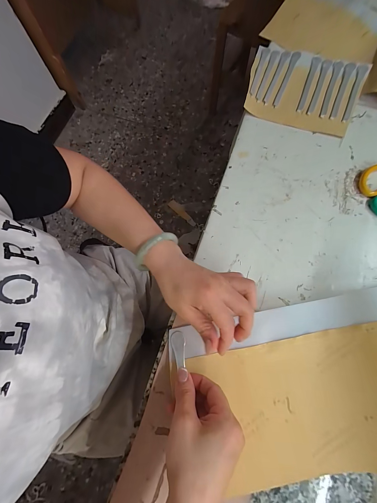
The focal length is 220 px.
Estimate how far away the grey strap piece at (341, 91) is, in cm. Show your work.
Endpoints: (351, 63), (329, 118)
Physical span ~ 11.9 cm
Span in the image = sqrt((351 - 329)**2 + (118 - 63)**2) = 59 px
Distance = focal length * physical span / span in the image = 220 * 11.9 / 59 = 44.4 cm
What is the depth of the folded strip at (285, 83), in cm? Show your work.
Endpoints: (297, 52), (273, 106)
Physical span ~ 12.2 cm
Span in the image = sqrt((297 - 273)**2 + (106 - 52)**2) = 59 px
Distance = focal length * physical span / span in the image = 220 * 12.2 / 59 = 45.5 cm
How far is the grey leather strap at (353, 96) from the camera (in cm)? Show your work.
Endpoints: (363, 64), (342, 121)
Physical span ~ 12.1 cm
Span in the image = sqrt((363 - 342)**2 + (121 - 64)**2) = 61 px
Distance = focal length * physical span / span in the image = 220 * 12.1 / 61 = 43.6 cm
